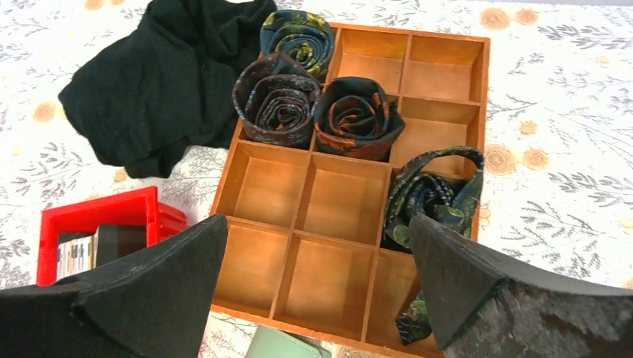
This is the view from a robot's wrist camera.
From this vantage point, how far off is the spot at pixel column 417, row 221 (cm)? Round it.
Around 14 centimetres.

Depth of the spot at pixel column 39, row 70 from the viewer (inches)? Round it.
About 19 inches.

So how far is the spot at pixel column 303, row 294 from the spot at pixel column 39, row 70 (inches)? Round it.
Straight line: 21 inches.

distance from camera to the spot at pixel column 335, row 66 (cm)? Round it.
38 centimetres from the camera.

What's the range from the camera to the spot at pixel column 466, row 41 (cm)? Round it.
Estimated at 37 centimetres.

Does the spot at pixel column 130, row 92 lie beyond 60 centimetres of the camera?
No

